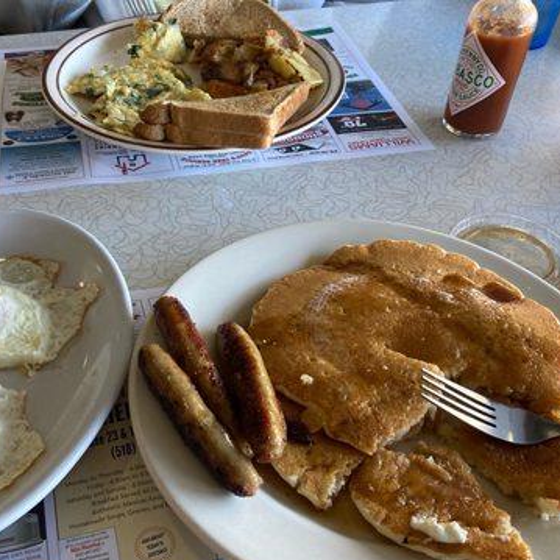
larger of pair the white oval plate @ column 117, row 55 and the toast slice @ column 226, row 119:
the white oval plate
